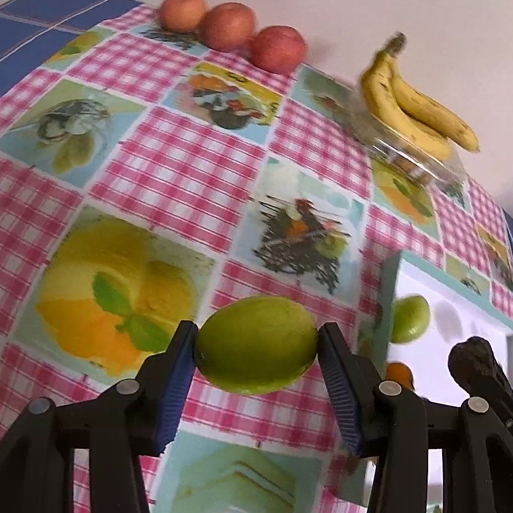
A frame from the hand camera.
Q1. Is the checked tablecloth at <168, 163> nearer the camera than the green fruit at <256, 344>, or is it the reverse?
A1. green fruit

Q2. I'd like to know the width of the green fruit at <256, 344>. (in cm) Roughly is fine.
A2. 4

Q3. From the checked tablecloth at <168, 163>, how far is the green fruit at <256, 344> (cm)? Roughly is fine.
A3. 20

